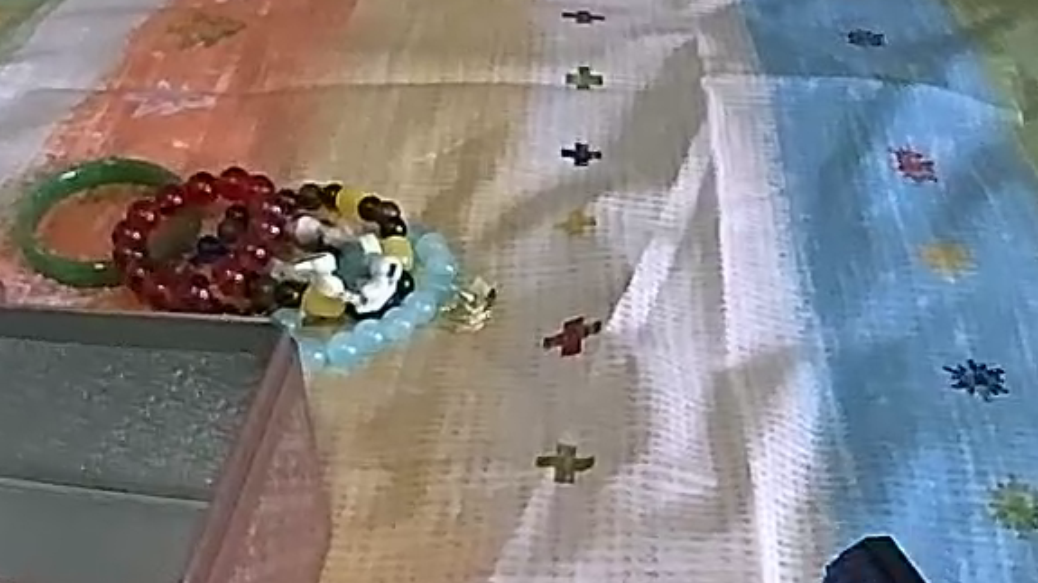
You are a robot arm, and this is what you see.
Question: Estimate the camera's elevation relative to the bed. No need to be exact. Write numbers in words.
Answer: twenty-four centimetres

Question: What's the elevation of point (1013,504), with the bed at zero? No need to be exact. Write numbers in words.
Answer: zero centimetres

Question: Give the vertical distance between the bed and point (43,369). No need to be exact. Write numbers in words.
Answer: five centimetres

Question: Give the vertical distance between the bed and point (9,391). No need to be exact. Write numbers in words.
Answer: four centimetres

